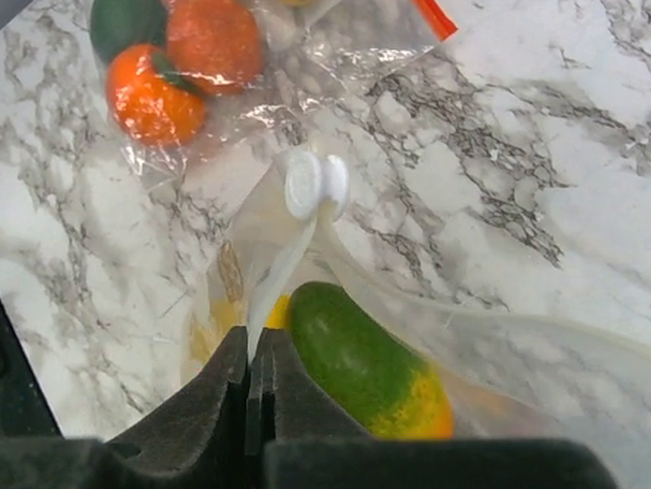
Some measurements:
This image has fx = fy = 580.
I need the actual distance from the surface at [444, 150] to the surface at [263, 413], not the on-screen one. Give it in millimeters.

371 mm

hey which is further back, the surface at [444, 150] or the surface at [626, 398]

the surface at [444, 150]

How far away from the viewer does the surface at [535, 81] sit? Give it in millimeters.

433 mm

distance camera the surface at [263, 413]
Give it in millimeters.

90 mm

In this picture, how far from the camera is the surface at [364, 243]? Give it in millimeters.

430 mm

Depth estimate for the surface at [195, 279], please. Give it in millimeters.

456 mm

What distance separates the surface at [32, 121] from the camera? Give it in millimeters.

552 mm

